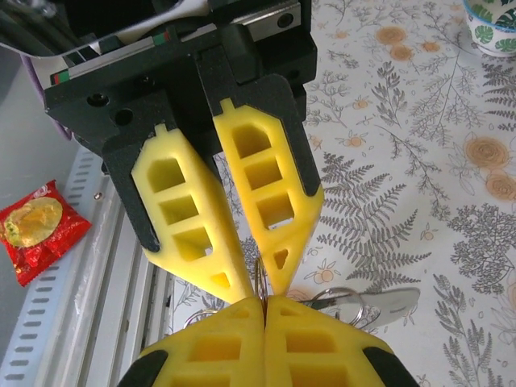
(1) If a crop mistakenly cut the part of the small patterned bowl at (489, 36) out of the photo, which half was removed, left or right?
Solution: right
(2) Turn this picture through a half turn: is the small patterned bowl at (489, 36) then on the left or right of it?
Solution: left
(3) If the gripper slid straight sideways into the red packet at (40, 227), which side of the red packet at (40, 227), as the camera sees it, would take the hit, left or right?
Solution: right
